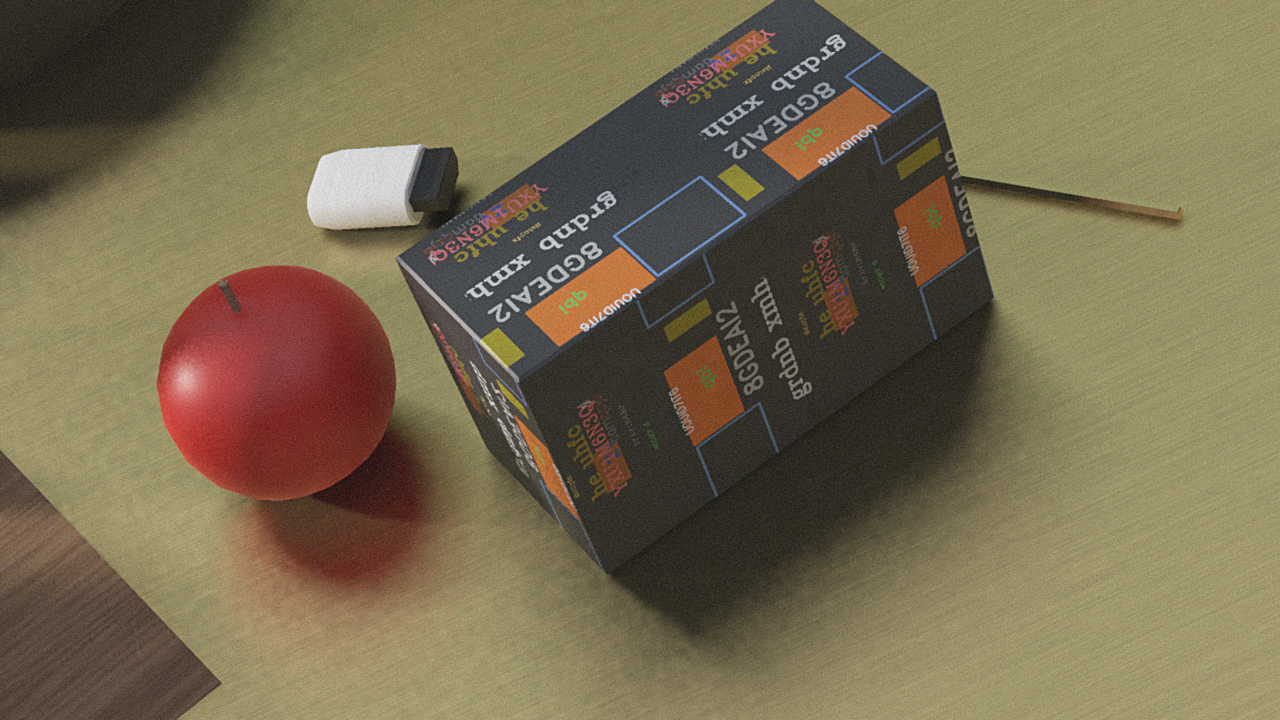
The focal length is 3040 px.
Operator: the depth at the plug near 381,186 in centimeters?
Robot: Roughly 87.1 cm.
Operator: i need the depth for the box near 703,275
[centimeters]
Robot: Roughly 73.0 cm.
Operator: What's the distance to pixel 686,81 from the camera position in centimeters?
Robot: Roughly 76.8 cm.
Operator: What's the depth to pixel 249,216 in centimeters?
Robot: Roughly 89.9 cm.
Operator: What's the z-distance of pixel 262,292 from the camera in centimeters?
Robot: Roughly 78.8 cm.
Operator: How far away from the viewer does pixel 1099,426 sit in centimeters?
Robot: Roughly 75.7 cm.
